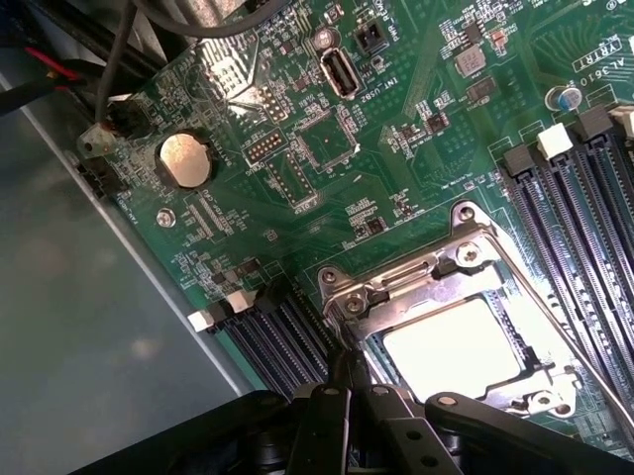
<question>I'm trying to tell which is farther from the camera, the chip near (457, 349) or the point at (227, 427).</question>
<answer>the chip near (457, 349)</answer>
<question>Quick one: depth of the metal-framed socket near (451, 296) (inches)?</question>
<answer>5.6 inches</answer>
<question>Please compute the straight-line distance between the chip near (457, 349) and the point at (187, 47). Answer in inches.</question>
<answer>6.1 inches</answer>
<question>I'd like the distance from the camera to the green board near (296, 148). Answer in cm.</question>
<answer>14.0 centimeters</answer>
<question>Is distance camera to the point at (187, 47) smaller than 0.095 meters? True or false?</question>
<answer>false</answer>
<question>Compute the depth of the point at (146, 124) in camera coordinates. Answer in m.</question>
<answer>0.143 meters</answer>
